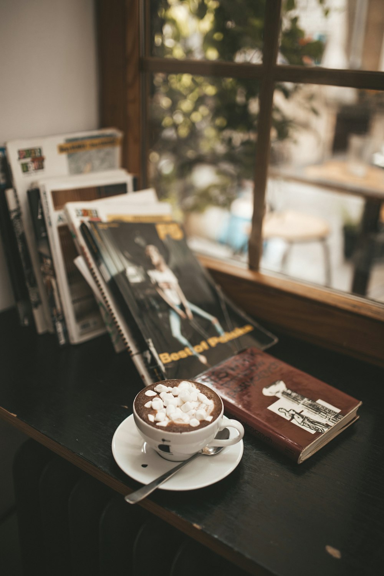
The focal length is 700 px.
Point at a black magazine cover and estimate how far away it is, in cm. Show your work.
Position in the image: (174, 298)
Endpoints: (107, 223), (226, 358)
Size in the image = sqrt((226 - 107)^2 + (358 - 223)^2) = 180 px
Real size ≈ 25.8 cm
Depth = focal length * real size / size in the image = 700 * 25.8 / 180 = 100.3 cm
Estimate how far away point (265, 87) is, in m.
1.019
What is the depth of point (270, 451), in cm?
81.8
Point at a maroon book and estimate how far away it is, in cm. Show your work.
Position in the image: (280, 402)
Endpoints: (207, 369), (342, 429)
Size in the image = sqrt((342 - 207)^2 + (429 - 369)^2) = 148 px
Real size ≈ 18.3 cm
Depth = focal length * real size / size in the image = 700 * 18.3 / 148 = 86.6 cm
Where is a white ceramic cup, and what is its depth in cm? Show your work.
Position in the image: (187, 437)
Endpoints: (144, 439), (243, 432)
Size in the image = sqrt((243 - 144)^2 + (439 - 432)^2) = 99 px
Real size ≈ 10.6 cm
Depth = focal length * real size / size in the image = 700 * 10.6 / 99 = 74.9 cm
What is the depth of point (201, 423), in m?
0.740
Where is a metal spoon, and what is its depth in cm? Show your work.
Position in the image: (174, 470)
Endpoints: (128, 502), (229, 434)
Size in the image = sqrt((229 - 128)^2 + (502 - 434)^2) = 122 px
Real size ≈ 12.9 cm
Depth = focal length * real size / size in the image = 700 * 12.9 / 122 = 74.0 cm
